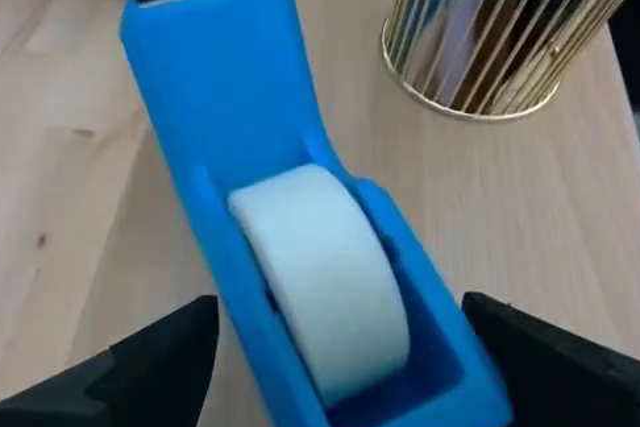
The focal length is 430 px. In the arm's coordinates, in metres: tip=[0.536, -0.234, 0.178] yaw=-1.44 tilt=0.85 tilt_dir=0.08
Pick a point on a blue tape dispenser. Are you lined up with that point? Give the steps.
Blue tape dispenser: pixel (296, 248)
Going straight down, the gripper lands at: (339, 309)
Error right in the image: about -0.012 m
Error up in the image: about 0.001 m
Image right, in the arm's axes = (cos(yaw), sin(yaw)) = (cos(-1.44), sin(-1.44)) = (0.130, -0.991)
Image up, in the arm's axes = (-sin(yaw), cos(yaw)) = (0.991, 0.130)
Move = error right * image right + error up * image up = -0.012 * (0.130, -0.991) + 0.001 * (0.991, 0.130) = (-0.001, 0.012) m
Target = tip + move = (0.536, -0.234) + (-0.001, 0.012) = (0.535, -0.222) m
Length of the move = sqrt((-0.001)^2 + 0.012^2) = 0.012 m
Lined up (within 0.02 m)? 0.012 < 0.02, so yes
